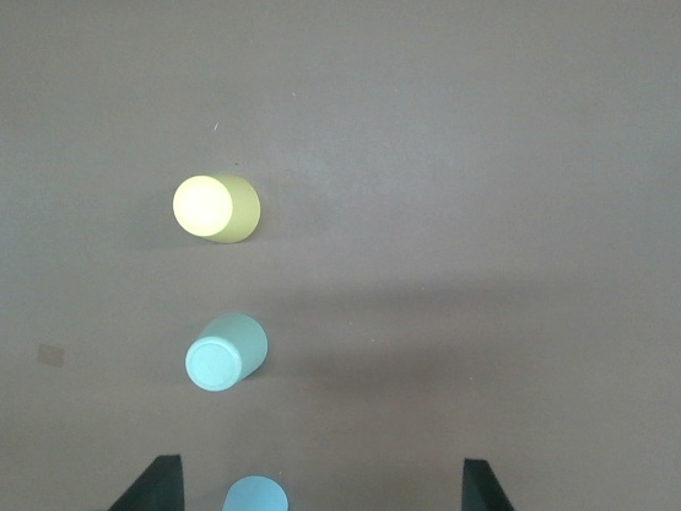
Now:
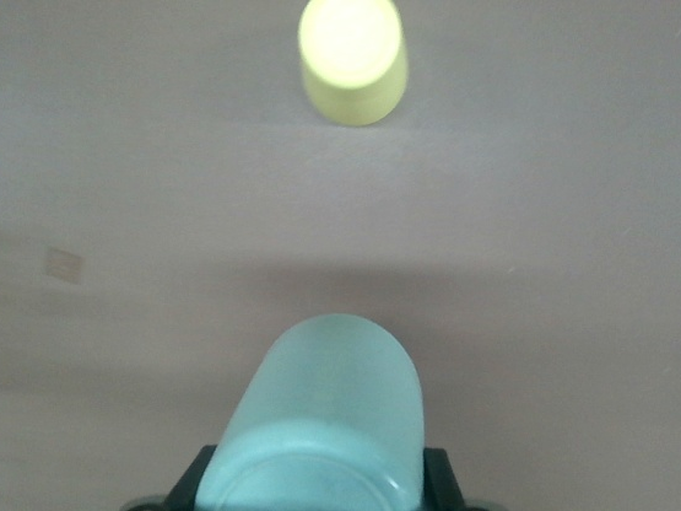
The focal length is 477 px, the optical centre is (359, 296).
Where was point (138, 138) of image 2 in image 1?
[92, 266]
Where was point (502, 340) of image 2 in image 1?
[353, 371]
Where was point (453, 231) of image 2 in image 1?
[307, 302]
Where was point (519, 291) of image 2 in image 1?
[359, 336]
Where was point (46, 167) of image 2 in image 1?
[33, 292]
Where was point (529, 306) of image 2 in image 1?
[367, 345]
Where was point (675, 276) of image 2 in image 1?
[462, 314]
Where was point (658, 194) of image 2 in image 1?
[439, 261]
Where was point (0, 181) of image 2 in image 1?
[4, 304]
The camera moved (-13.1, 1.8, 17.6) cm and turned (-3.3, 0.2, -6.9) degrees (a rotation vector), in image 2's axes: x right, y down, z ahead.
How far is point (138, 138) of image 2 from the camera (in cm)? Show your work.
Same point in image 1: (92, 266)
Lens distortion: small
Without the rotation = (92, 266) rotated by (3.3, -0.2, 6.9) degrees = (95, 206)
Disparity in y = 206 − 138 = 68 px
Pixels from centre = 206 − 296 = -90 px
Depth = (focal length × move down − pixels from centre × move ahead) ÷ disparity = (477 × 1.8 − (-90) × 17.6) ÷ 68 = (858.6 − (-1584)) ÷ 68 = 2442.6 ÷ 68 = 35.9 cm
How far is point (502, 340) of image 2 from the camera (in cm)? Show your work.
Same point in image 1: (353, 371)
Lens distortion: small
Without the rotation = (353, 371) rotated by (3.3, -0.2, 6.9) degrees = (344, 342)
Disparity in x = 344 − 502 = -158 px
Pixels from centre = 344 − 359 = -15 px
Depth = (focal length × move right − pixels from centre × move ahead) ÷ disparity = (477 × (-13.1) − (-15) × 17.6) ÷ (-158) = (-6248.7 − (-264)) ÷ (-158) = -5984.7 ÷ (-158) = 37.9 cm
